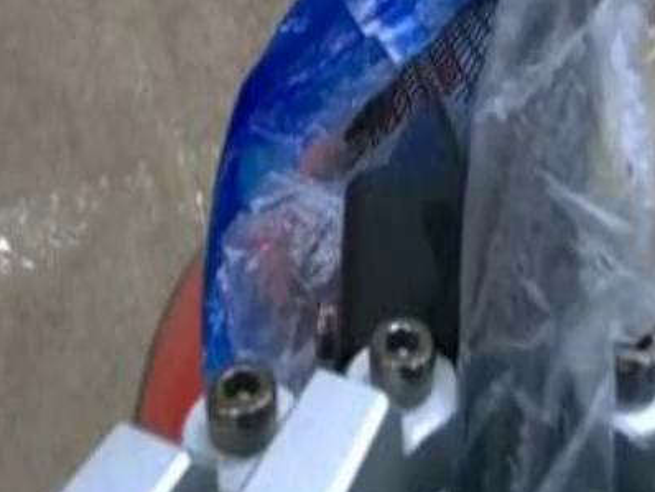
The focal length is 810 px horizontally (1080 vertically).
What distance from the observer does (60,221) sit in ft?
1.89

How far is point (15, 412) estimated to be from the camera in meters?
0.52

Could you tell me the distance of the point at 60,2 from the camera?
0.65 meters

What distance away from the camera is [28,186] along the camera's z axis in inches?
22.77

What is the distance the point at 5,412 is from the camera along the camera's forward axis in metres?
0.52

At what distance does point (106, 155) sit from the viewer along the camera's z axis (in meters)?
0.60

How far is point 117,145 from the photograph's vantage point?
0.61 m

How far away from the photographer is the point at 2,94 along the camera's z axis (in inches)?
23.61

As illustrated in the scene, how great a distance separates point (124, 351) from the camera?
55.1cm
